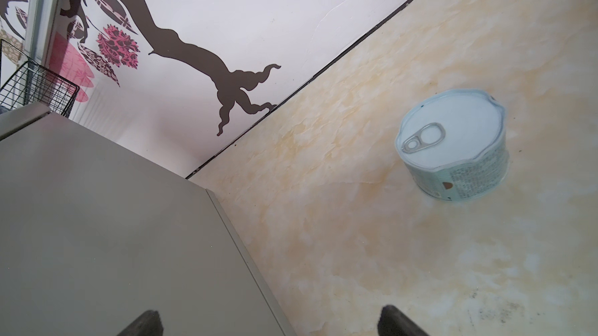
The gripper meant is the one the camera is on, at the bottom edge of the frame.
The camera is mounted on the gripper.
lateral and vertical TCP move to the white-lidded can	15.1 cm right; 4.0 cm up
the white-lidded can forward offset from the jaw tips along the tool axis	11.8 cm
